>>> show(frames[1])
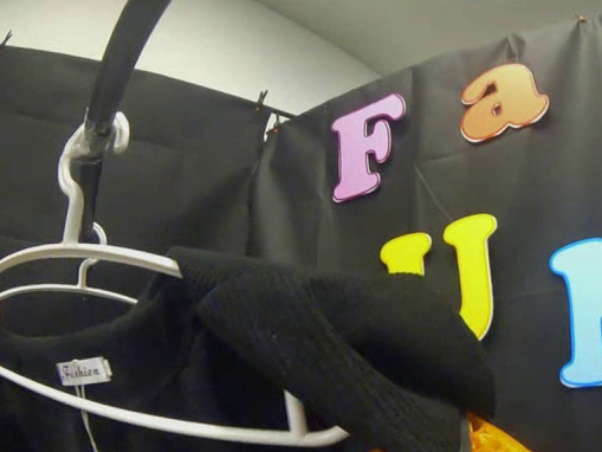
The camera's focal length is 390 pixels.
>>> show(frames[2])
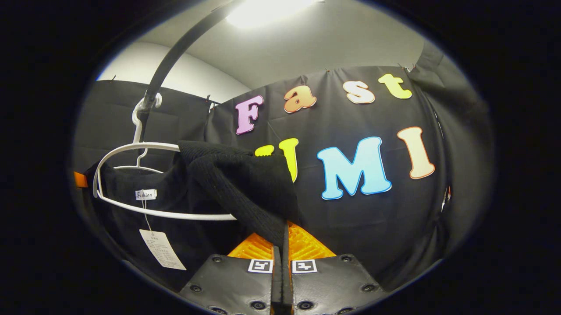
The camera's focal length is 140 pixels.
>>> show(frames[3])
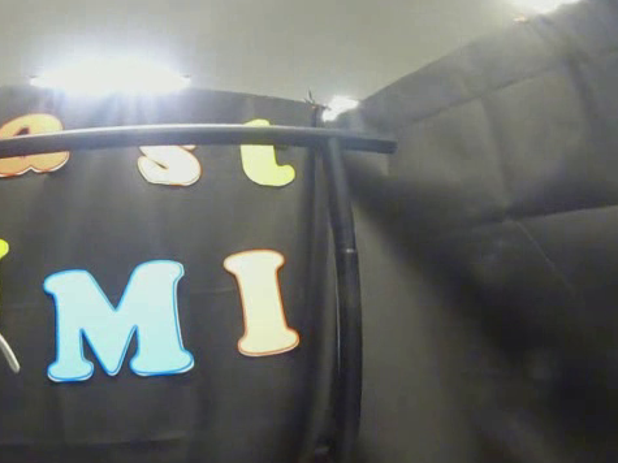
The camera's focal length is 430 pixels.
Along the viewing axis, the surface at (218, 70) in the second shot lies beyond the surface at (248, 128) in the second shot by 756 mm.
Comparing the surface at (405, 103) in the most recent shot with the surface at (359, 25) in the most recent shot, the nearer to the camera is the surface at (405, 103) in the most recent shot.
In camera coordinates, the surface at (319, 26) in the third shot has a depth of 2337 mm.
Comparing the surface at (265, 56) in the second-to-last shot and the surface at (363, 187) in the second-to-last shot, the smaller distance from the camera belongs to the surface at (363, 187) in the second-to-last shot.
